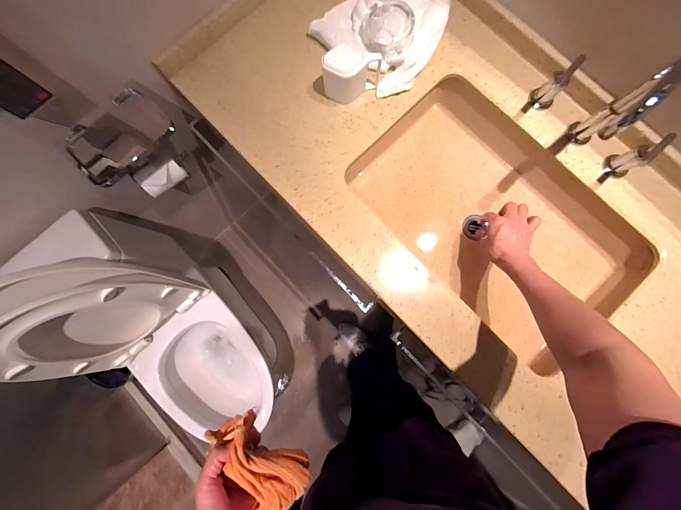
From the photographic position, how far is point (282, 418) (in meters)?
1.306

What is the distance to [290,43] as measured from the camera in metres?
0.637

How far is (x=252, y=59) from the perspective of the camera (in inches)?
24.98

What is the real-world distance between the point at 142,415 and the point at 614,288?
1.722 meters

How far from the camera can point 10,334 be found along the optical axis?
563 millimetres

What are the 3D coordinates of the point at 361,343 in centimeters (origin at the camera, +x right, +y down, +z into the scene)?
(9.4, 40.2, 131.8)

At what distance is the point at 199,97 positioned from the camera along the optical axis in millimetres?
616

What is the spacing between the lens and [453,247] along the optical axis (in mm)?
684

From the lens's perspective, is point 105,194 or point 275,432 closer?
point 105,194

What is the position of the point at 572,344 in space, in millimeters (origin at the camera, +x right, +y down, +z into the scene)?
(285, 110, 356)

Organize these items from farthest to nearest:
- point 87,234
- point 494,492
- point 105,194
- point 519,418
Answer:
1. point 105,194
2. point 87,234
3. point 519,418
4. point 494,492

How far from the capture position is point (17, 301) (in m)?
0.593

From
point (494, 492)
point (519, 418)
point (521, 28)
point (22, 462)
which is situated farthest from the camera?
point (22, 462)

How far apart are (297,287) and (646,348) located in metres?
1.133

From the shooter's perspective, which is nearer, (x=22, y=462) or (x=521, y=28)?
(x=521, y=28)

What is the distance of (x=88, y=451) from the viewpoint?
1.392 meters

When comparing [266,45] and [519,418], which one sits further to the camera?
[266,45]

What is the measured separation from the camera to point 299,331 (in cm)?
135.0

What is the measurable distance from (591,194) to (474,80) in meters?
0.342

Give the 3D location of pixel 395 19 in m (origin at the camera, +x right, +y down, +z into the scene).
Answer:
(0.111, -0.475, 0.582)

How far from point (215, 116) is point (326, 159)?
0.833 feet

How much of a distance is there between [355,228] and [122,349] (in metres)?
0.821

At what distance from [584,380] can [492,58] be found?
2.181ft
